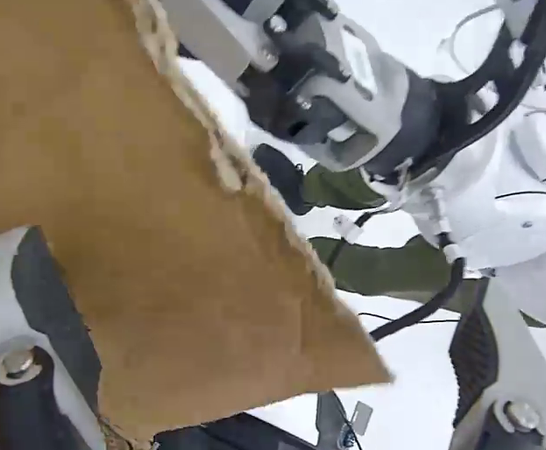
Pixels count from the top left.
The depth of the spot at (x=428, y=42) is 189.3 cm.
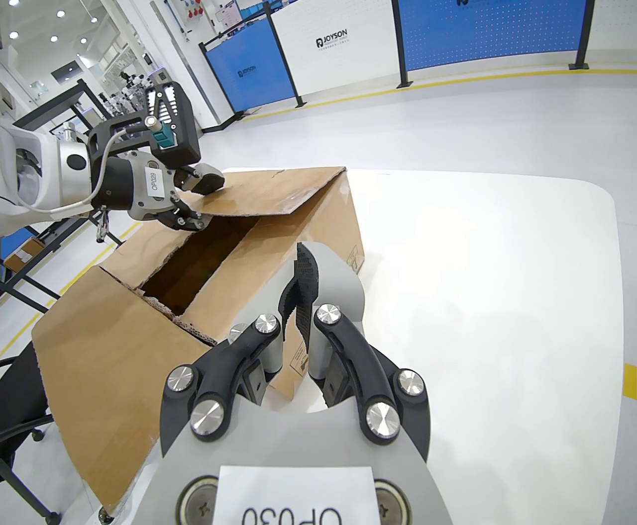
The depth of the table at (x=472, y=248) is 33.0 cm.
